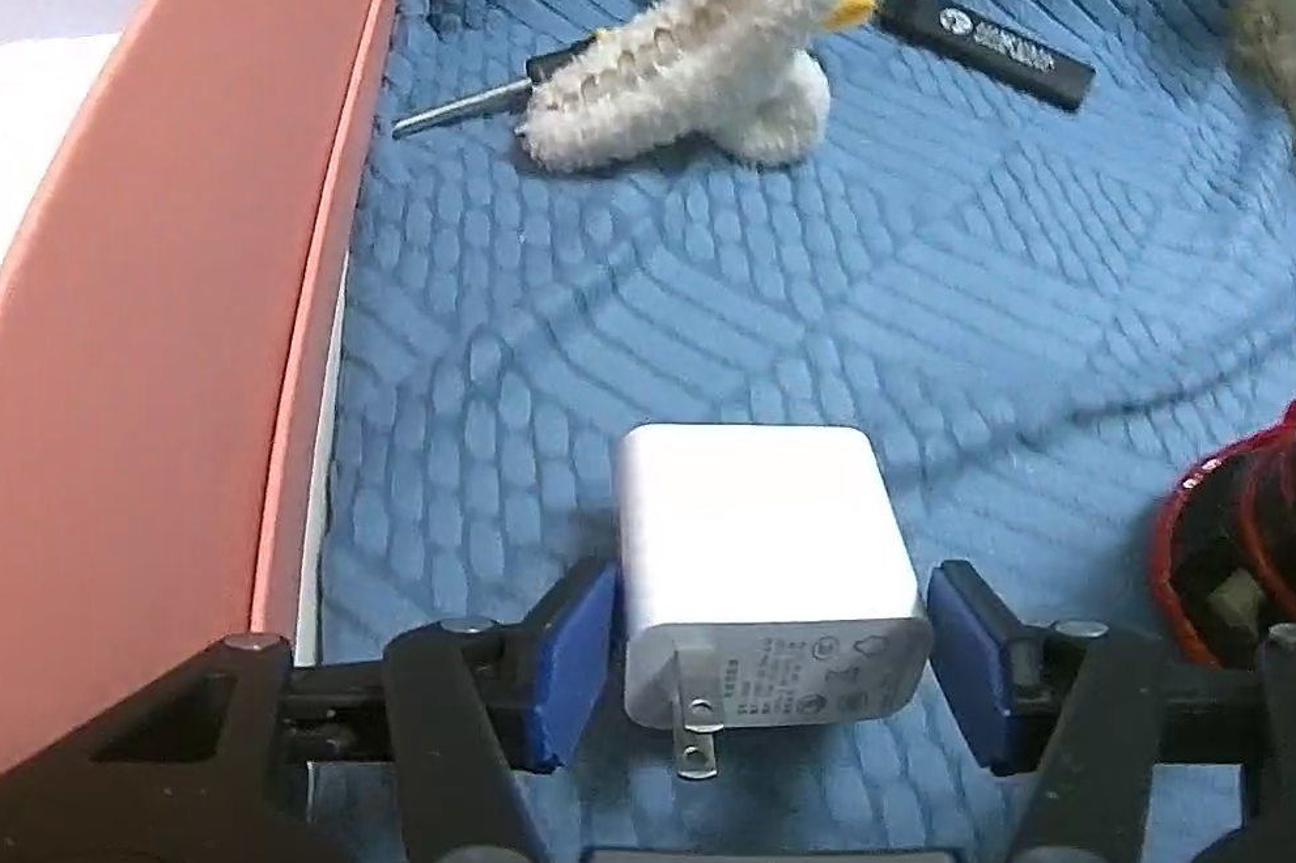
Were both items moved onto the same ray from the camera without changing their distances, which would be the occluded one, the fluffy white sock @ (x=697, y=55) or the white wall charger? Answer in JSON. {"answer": "the fluffy white sock"}
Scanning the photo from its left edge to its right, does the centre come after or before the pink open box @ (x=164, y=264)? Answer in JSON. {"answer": "after"}
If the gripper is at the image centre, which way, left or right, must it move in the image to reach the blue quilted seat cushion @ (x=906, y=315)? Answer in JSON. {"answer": "right"}
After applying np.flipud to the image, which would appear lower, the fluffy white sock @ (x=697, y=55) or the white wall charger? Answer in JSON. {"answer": "the fluffy white sock"}
